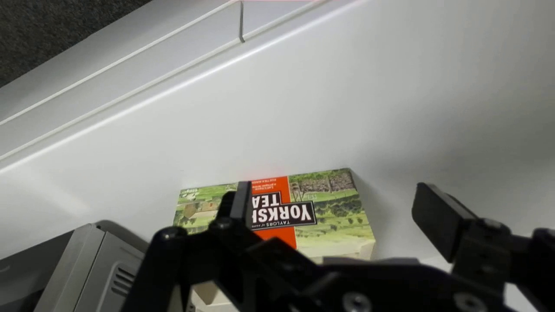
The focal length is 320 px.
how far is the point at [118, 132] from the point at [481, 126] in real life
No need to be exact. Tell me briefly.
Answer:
approx 45cm
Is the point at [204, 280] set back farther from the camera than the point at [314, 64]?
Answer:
No
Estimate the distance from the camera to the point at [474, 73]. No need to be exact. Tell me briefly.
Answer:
Around 36cm.
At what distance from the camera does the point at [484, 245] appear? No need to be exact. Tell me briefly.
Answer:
About 10cm from the camera.
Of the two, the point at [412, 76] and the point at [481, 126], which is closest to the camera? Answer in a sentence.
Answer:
The nearer one is the point at [412, 76].
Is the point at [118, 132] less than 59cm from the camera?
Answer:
Yes
